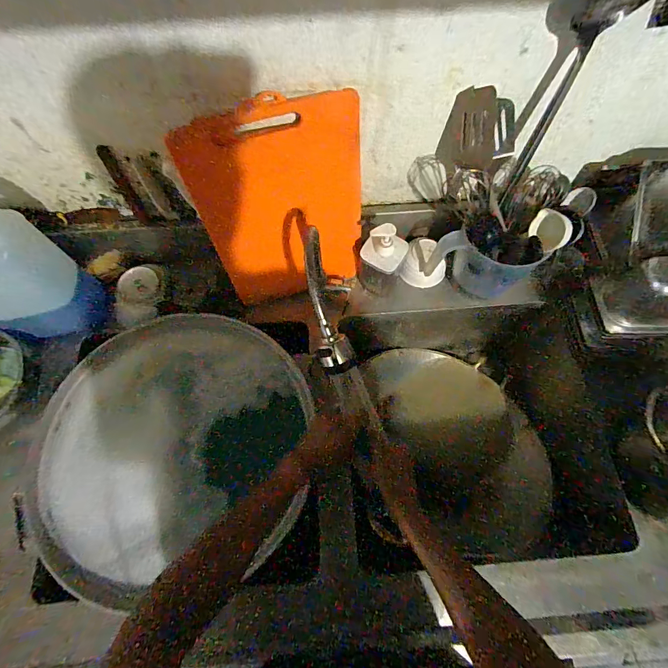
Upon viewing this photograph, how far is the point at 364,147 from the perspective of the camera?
61.0 cm

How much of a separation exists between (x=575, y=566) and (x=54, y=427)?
0.896m

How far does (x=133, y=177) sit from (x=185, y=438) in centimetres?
45.9

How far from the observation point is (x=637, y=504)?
2.011 ft

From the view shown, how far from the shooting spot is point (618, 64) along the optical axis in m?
0.517

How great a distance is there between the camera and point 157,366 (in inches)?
27.13

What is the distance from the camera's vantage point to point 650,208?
602 millimetres

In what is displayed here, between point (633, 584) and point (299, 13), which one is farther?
point (633, 584)

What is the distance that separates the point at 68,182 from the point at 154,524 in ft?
1.944

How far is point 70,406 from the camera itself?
25.99 inches

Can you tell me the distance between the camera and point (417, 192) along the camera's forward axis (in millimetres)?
702

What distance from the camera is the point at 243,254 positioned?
2.181 ft

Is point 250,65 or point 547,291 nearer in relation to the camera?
point 250,65

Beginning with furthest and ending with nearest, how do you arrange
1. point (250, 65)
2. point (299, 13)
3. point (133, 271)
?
point (133, 271), point (250, 65), point (299, 13)

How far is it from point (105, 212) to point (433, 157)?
23.84 inches

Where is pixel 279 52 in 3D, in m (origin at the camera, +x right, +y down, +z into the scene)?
(-0.069, -0.354, 0.468)

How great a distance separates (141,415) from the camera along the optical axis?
665mm

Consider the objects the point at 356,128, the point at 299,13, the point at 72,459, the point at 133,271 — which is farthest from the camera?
the point at 133,271

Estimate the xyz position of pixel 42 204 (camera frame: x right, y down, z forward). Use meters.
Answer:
(-0.527, -0.233, 0.672)

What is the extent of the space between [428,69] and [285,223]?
30.9 centimetres

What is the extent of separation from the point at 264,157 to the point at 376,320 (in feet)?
1.299

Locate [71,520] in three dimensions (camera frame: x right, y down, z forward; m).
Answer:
(-0.425, 0.302, 0.602)

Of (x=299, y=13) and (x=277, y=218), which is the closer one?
(x=299, y=13)
